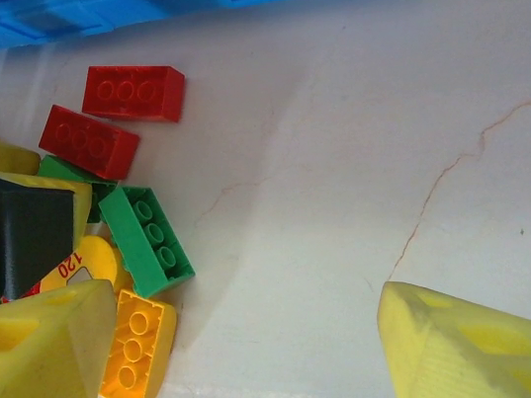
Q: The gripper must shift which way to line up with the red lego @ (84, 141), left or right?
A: left
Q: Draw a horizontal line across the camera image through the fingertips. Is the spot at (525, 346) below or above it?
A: below
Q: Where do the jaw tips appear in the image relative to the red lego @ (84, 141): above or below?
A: below
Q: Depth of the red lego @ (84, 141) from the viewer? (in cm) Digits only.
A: 25.4
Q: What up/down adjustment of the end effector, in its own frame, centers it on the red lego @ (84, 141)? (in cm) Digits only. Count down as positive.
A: 3.0
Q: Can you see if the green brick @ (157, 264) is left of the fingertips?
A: yes
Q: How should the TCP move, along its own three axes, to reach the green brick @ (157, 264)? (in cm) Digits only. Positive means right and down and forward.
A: (-4.9, 7.4, 9.5)
